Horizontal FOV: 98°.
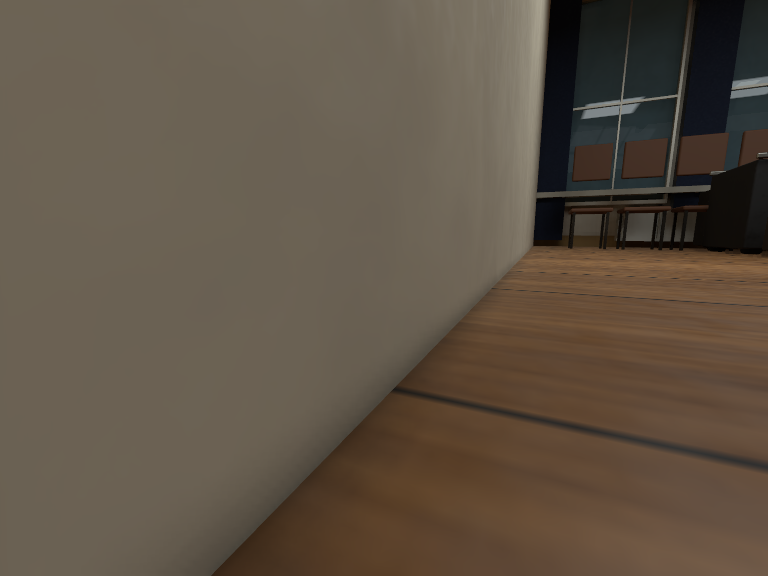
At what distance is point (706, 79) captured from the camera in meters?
4.513

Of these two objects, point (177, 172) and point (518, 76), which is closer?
point (177, 172)

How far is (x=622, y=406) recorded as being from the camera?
263 millimetres

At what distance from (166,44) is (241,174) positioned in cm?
4.2

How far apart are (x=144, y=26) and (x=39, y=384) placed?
3.93 inches

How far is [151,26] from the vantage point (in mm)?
97

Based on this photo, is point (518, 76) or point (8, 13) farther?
point (518, 76)

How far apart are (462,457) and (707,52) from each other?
6840 millimetres

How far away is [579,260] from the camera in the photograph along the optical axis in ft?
6.617

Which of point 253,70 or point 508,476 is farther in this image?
point 508,476

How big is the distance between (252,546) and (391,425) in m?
0.111

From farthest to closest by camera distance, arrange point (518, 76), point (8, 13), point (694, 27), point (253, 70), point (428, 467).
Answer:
point (694, 27) > point (518, 76) > point (428, 467) > point (253, 70) > point (8, 13)

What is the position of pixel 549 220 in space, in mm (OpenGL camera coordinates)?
(2709, 1105, -5512)

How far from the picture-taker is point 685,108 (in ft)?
15.275

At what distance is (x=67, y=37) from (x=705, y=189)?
6.468 metres

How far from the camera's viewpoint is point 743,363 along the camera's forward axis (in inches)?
14.04

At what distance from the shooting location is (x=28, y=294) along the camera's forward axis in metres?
0.078

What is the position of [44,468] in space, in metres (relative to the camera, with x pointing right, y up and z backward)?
(-0.083, -0.044, -0.083)

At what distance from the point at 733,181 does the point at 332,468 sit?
4.651 meters

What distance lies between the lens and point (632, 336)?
452 mm

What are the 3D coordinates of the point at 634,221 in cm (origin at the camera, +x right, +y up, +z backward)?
(369.2, 98.0, -496.2)

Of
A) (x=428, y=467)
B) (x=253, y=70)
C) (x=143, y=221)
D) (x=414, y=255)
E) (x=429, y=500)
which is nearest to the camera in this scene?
(x=143, y=221)

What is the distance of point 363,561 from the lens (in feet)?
0.446
